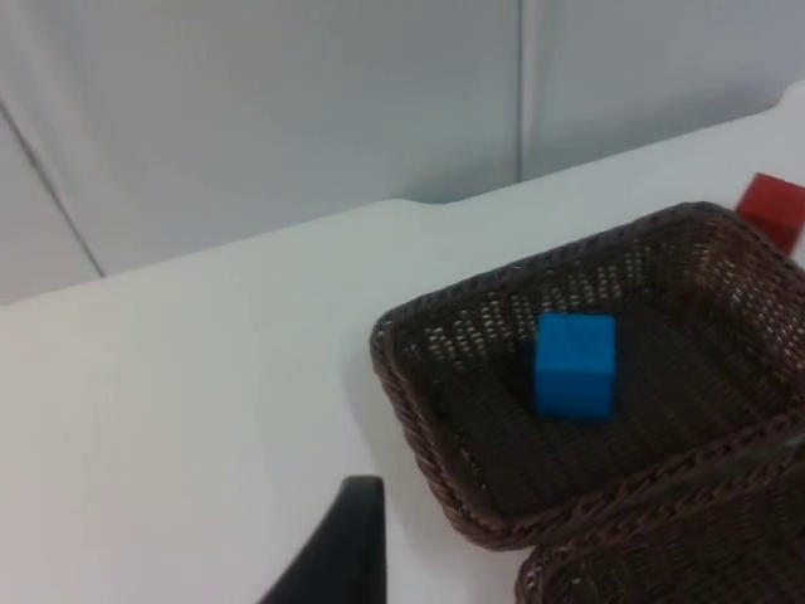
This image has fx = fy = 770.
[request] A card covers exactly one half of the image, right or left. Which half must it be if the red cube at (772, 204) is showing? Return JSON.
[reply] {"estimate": "left"}
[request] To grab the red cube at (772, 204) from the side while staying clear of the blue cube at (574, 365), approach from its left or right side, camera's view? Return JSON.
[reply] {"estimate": "right"}
